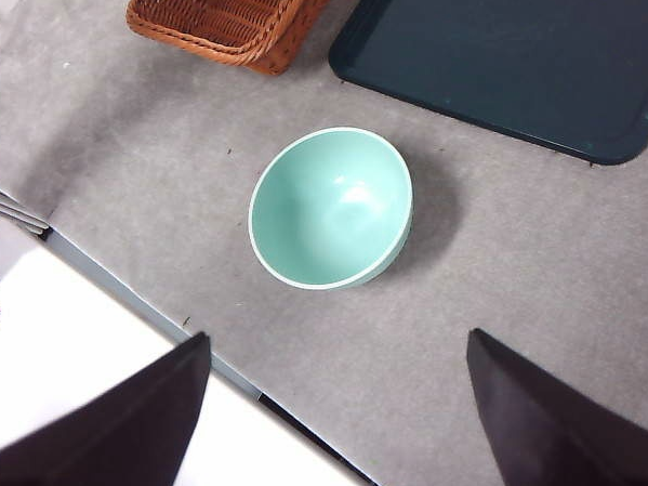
**Question:** sideways offset the dark tray at column 502, row 56 vs gripper
Tell me briefly.
**Answer:** Estimate: 0.128 metres right.

**Question:** Is the gripper going to be short of the dark tray at column 502, row 56 even after moving 0.7 metres in the direction it points?
**Answer:** no

**Question:** How much higher or lower than the tool line is the dark tray at column 502, row 56, as seen by the wrist camera? Tell me briefly.
**Answer:** Shift 0.059 metres up to line up.

